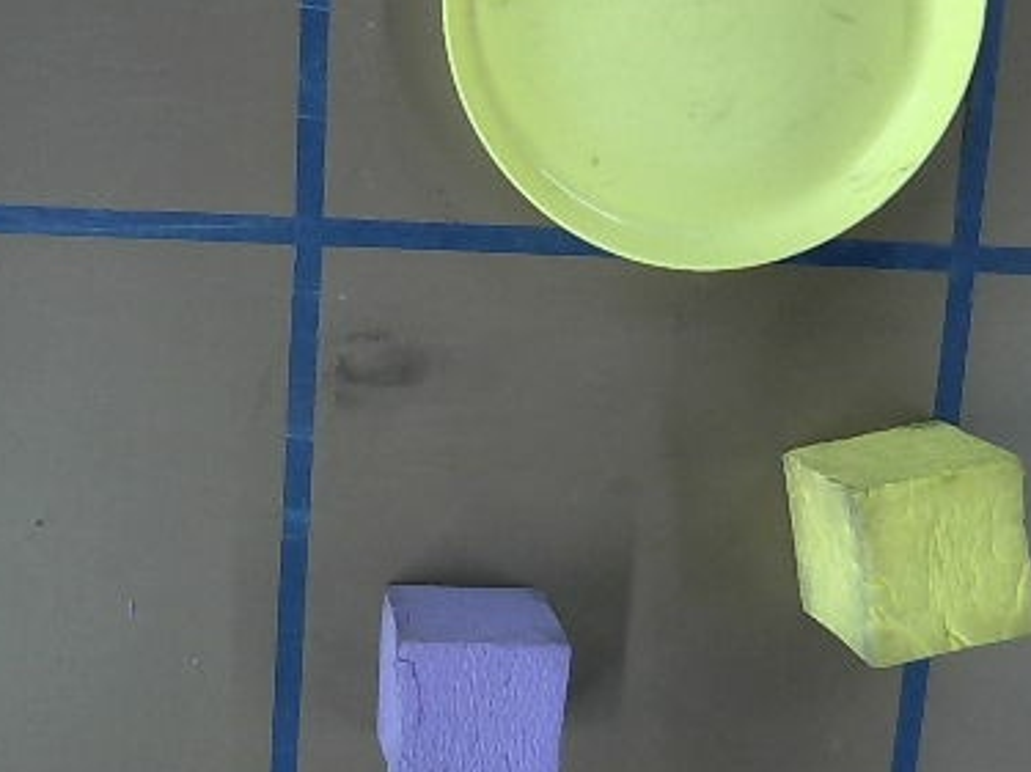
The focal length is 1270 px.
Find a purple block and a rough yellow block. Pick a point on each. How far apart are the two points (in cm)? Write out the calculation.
Purple block: at (477, 660), depth: about 40.8 cm
Rough yellow block: at (911, 537), depth: about 41.1 cm
Difference in the image plane: about 14.6 cm
Depth difference = 41.1 - 40.8 = 0.3 cm
Total distance = sqrt(difference in the image plane^2 + depth difference^2) = sqrt(14.6^2 + 0.3^2) = 14.6 cm
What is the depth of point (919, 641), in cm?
41.5
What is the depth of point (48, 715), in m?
0.47
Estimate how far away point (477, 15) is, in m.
0.43
